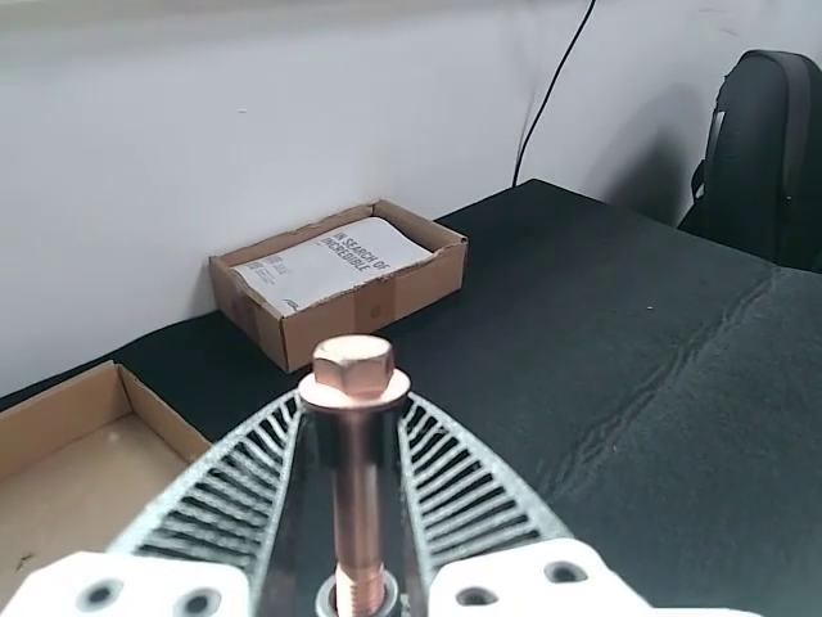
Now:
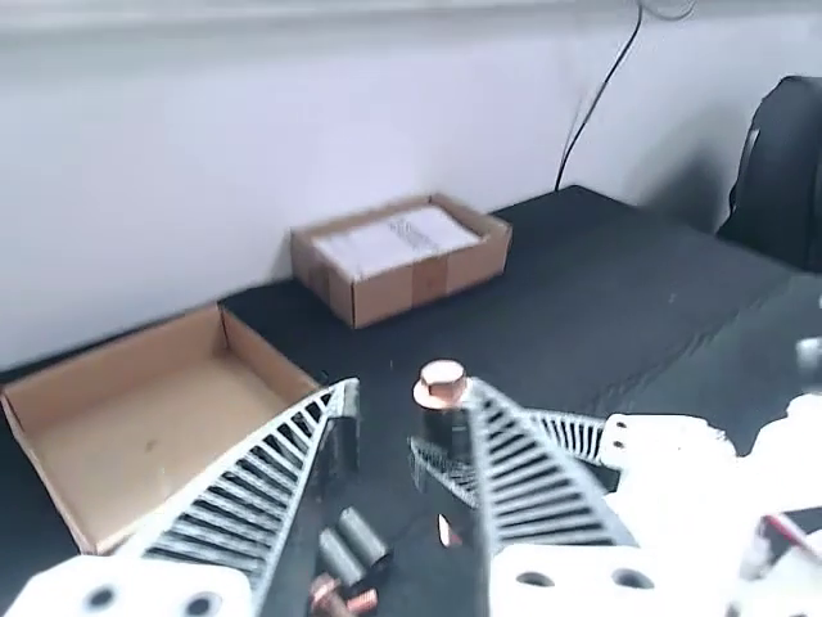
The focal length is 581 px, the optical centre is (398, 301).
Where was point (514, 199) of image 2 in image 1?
[470, 199]
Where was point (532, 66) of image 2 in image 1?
[481, 51]
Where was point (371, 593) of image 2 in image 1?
out of view
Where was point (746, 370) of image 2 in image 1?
[737, 391]
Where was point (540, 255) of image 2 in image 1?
[500, 264]
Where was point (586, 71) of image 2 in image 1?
[540, 55]
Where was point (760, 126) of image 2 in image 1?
[726, 107]
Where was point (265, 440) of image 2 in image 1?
on the gripper
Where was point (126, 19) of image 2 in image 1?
out of view
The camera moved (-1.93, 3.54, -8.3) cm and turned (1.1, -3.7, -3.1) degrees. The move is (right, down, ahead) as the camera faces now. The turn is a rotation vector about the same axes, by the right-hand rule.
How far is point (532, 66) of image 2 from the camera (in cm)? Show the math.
Same point in image 1: (481, 51)
Lens distortion: small
Without the rotation = (481, 51) rotated by (-1.1, 3.7, 3.1) degrees = (532, 67)
Disparity in y = 67 − 66 = 1 px, too small to triangulate
Estimated depth ≈ 69.2 cm
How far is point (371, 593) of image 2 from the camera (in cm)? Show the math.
Same point in image 1: out of view, so can't triangulate
Estimated depth ≈ 32.8 cm
